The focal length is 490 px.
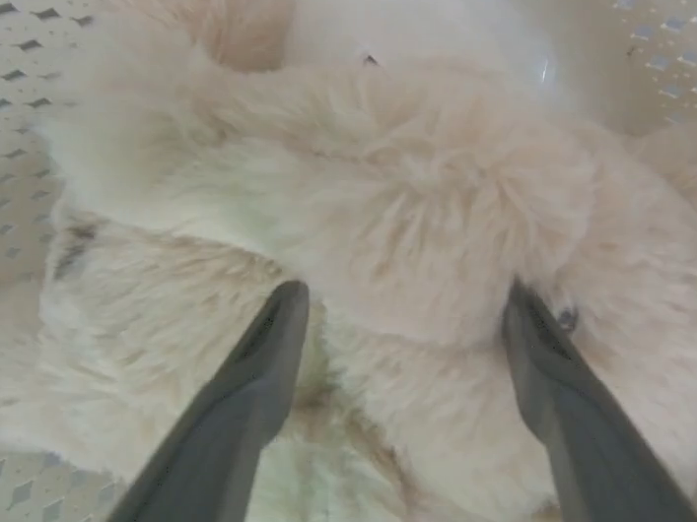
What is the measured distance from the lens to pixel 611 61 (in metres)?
0.160

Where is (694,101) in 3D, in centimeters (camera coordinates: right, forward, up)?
(11.0, 13.9, 5.1)

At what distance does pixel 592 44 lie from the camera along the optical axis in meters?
0.162

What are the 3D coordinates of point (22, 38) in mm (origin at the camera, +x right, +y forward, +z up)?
(-98, 155, 67)

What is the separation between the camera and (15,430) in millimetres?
166

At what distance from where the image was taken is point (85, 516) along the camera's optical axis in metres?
0.199

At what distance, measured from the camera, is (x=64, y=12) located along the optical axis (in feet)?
0.519

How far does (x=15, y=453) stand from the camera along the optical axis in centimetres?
19.3

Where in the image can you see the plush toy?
[418,199]

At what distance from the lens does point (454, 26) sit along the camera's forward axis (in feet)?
0.610

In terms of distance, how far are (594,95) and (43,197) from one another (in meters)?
0.231

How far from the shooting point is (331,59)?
0.660 feet
